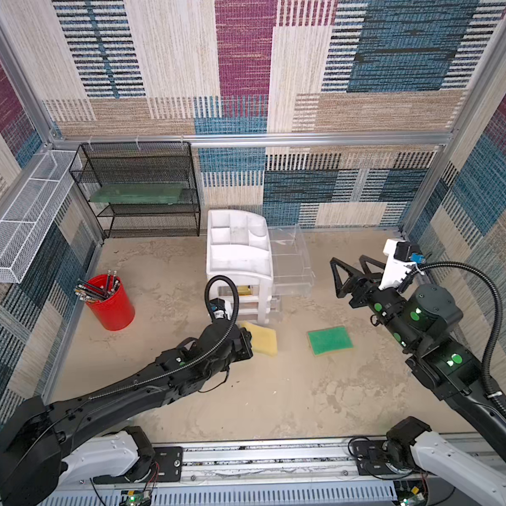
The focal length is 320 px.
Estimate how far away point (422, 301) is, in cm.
47.9
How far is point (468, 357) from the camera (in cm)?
49.6
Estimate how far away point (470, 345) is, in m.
0.945
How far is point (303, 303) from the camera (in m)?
1.039
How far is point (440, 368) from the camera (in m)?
0.484
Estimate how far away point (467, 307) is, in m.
0.947
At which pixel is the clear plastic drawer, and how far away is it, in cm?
(293, 275), 94.0 cm
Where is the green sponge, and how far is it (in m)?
(327, 340), 0.930 m
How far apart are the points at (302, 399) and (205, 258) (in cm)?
45.3
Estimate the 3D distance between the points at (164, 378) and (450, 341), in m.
0.477
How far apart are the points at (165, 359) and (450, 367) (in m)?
0.466
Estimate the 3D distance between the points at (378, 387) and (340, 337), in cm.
16.1
